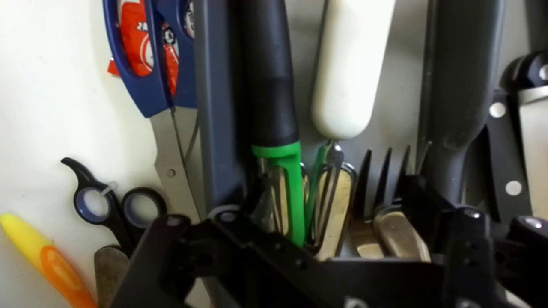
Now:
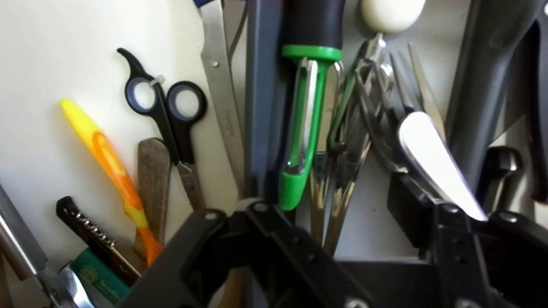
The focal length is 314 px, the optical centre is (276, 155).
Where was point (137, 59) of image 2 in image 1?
[85, 168]
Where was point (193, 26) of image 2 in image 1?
[143, 135]
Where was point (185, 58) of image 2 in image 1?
[138, 165]
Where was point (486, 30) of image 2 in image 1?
[439, 130]
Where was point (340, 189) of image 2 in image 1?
hidden
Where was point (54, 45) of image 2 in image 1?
out of view
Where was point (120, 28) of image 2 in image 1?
[64, 138]
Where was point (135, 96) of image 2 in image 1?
[86, 206]
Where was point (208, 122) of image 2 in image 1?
hidden
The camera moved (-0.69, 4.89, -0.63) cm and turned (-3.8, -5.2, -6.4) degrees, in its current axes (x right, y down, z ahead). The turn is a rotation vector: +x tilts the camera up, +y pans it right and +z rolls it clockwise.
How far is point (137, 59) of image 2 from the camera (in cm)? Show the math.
Match in image 1: (85, 168)
Lens distortion: small
With the camera's turn undone = (85, 168) rotated by (3.8, 5.2, 6.4) degrees = (123, 128)
Disparity in y = 128 - 59 = 69 px
Pixels from centre = 128 - 155 = -27 px
Depth = (focal length * move down - pixels from centre * move ahead) / disparity = (314 * 4.89 - (-27) * (-0.63)) / 69 = (1535.46 - 17.01) / 69 = 1518.45 / 69 = 22.0 cm
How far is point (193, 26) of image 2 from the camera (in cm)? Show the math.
Match in image 1: (143, 135)
Lens distortion: small
With the camera's turn undone = (143, 135) rotated by (3.8, 5.2, 6.4) degrees = (179, 102)
Disparity in y = 102 - 26 = 76 px
Pixels from centre = 102 - 155 = -53 px
Depth = (focal length * move down - pixels from centre * move ahead) / disparity = (314 * 4.89 - (-53) * (-0.63)) / 76 = (1535.46 - 33.39) / 76 = 1502.07 / 76 = 19.8 cm
